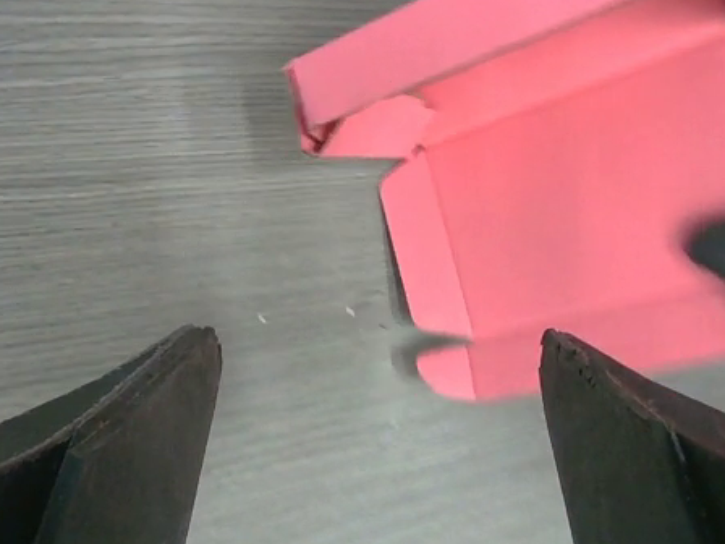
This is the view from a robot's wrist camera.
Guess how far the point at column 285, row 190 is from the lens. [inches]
It's about 9.4 inches away.

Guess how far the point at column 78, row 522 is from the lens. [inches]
It's about 3.2 inches away.

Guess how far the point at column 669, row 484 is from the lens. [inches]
It's about 3.1 inches away.

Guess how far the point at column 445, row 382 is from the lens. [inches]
It's about 9.7 inches away.

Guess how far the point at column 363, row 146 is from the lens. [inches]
It's about 8.5 inches away.

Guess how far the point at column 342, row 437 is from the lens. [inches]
It's about 9.8 inches away.

